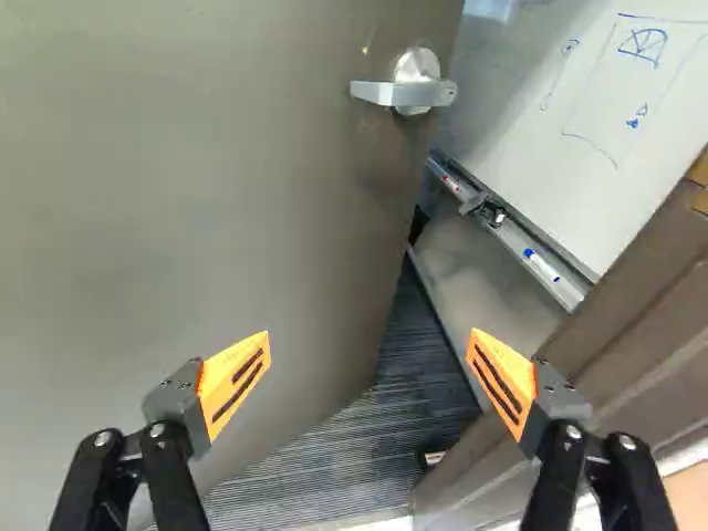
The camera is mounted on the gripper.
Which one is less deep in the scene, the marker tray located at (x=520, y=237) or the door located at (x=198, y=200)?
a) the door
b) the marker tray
a) the door
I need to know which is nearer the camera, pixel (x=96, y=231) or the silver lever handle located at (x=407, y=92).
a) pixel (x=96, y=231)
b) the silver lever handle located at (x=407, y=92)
a) pixel (x=96, y=231)
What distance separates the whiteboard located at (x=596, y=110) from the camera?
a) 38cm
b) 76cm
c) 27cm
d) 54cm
d) 54cm
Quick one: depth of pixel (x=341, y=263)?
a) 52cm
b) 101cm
a) 52cm
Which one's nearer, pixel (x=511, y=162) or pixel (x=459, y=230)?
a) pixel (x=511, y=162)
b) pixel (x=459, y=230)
a) pixel (x=511, y=162)
